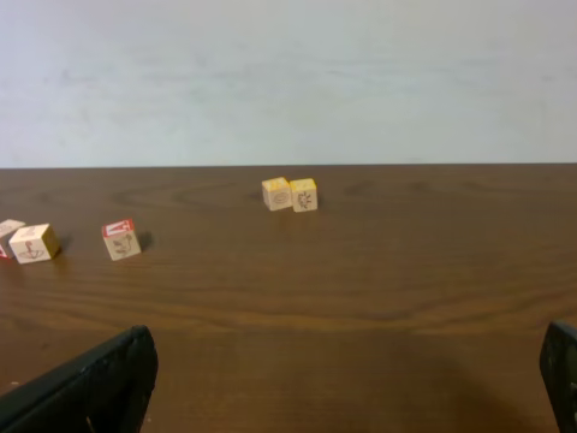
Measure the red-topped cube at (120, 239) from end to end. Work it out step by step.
True size ≈ 3.8 cm
Edge pixels: (115, 223), (126, 257)
Size in pixels = √((126 − 115)² + (257 − 223)²) = 36 px
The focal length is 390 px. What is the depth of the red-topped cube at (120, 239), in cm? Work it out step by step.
Depth = focal length × true size / size in pixels = 390 × 3.8 / 36 = 41.2 cm
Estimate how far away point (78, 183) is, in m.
0.579
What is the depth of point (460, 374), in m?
0.285
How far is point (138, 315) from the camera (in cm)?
34.4
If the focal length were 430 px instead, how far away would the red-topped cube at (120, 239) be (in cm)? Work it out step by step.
Depth = focal length × true size / size in pixels = 430 × 3.8 / 36 = 45.4 cm
